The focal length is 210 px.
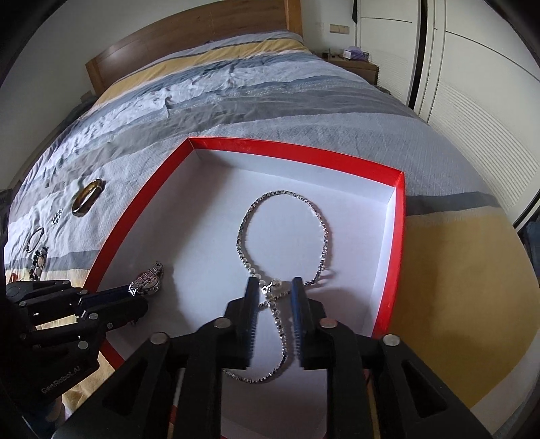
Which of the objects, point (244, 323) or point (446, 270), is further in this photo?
point (446, 270)

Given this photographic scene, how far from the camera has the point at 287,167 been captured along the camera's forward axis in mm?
176

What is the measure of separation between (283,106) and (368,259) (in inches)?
10.76

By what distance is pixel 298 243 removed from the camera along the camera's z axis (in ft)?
0.506

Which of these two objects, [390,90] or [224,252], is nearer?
[224,252]

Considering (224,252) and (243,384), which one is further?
(224,252)

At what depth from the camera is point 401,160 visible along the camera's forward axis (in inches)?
7.88

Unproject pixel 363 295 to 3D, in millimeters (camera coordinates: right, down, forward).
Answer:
(60, 44, 127)

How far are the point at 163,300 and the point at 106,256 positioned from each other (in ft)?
0.216

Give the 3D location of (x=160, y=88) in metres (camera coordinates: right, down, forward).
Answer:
(-0.483, -0.598, 0.627)

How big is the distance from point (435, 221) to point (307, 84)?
0.408 m

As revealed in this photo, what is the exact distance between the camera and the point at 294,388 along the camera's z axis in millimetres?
99

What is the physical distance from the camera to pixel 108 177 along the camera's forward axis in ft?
0.804

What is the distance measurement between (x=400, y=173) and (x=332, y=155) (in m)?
0.054

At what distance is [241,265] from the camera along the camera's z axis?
0.150m

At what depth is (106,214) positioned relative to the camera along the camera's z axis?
0.198 m

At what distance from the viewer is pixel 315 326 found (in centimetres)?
8.0

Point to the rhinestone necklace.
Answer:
(283, 243)
